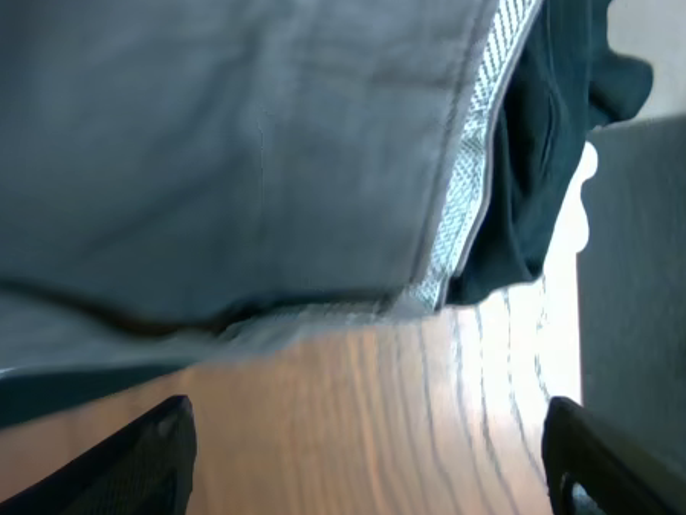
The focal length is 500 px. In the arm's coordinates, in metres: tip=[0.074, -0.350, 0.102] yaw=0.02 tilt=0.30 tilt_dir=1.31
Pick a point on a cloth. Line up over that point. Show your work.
Cloth: pixel (578, 87)
Where the gripper would land: (346, 301)
Gap right in the image ≈ 0.074 m
Gap up in the image ≈ 0.080 m
Image right, in the arm's axes = (cos(yaw), sin(yaw)) = (cos(0.02), sin(0.02)) = (1.000, 0.020)
Image up, in the arm's axes = (-sin(yaw), cos(yaw)) = (-0.020, 1.000)
Move = gap right × image right + gap up × image up = 0.074 × (1.000, 0.020) + 0.080 × (-0.020, 1.000) = (0.072, 0.081) m
New position = tip + move = (0.074, -0.350) + (0.072, 0.081) = (0.146, -0.269) m
Distance to move = √(0.072² + 0.081²) = 0.108 m
Lined up to begin with (within 0.02 m)? 0.108 ≥ 0.02, so no
